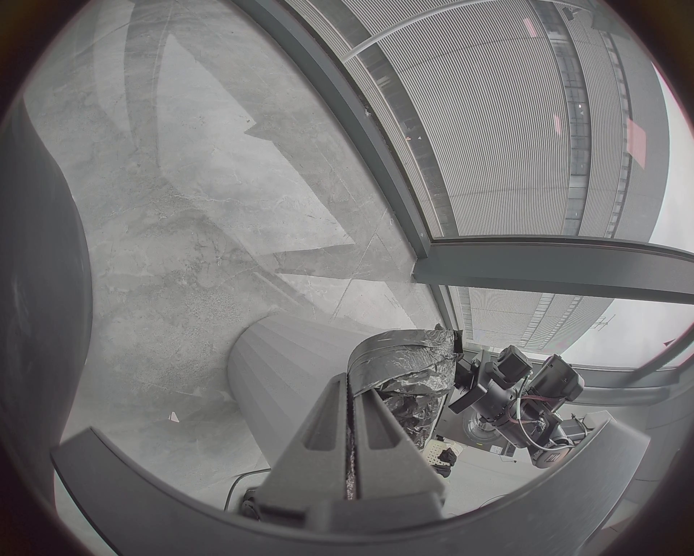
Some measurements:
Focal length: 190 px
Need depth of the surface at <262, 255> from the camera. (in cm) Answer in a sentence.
The z-distance from the camera to the surface at <262, 255> is 28.2 centimetres.

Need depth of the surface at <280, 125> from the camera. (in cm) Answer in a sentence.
The z-distance from the camera to the surface at <280, 125> is 27.9 centimetres.

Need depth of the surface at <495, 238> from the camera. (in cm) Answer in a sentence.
The z-distance from the camera to the surface at <495, 238> is 53.5 centimetres.

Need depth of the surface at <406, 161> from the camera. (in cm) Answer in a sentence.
The z-distance from the camera to the surface at <406, 161> is 48.1 centimetres.

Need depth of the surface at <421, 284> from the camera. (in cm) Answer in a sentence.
The z-distance from the camera to the surface at <421, 284> is 76.0 centimetres.

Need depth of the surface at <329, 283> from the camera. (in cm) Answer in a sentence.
The z-distance from the camera to the surface at <329, 283> is 38.8 centimetres.

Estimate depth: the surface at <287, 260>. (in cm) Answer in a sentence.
The surface at <287, 260> has a depth from the camera of 31.6 centimetres.

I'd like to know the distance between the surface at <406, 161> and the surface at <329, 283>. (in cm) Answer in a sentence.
The surface at <406, 161> and the surface at <329, 283> sit about 42.0 centimetres from each other.

